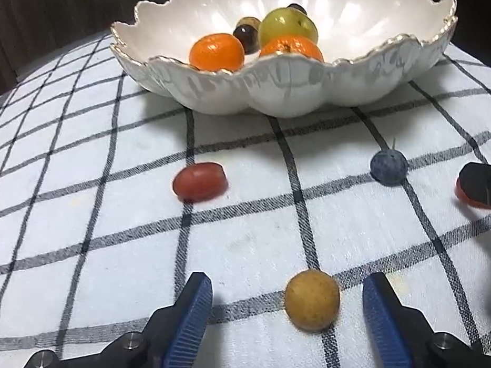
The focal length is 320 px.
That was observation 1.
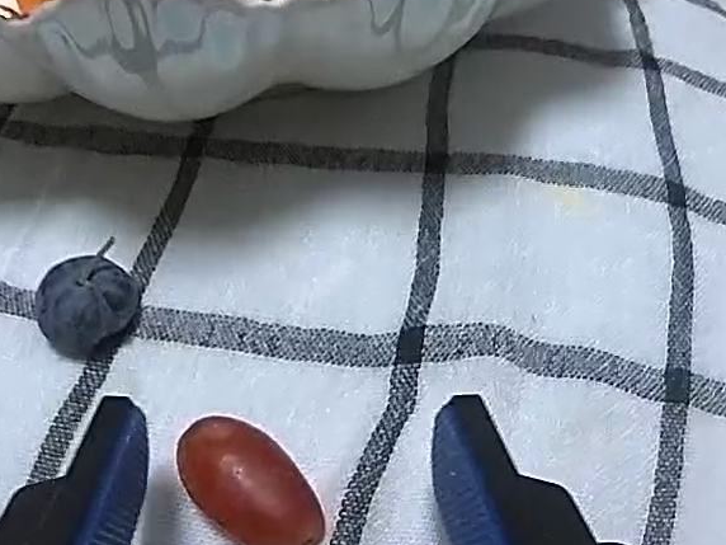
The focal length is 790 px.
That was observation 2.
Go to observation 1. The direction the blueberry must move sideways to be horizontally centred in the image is left.
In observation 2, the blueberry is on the left.
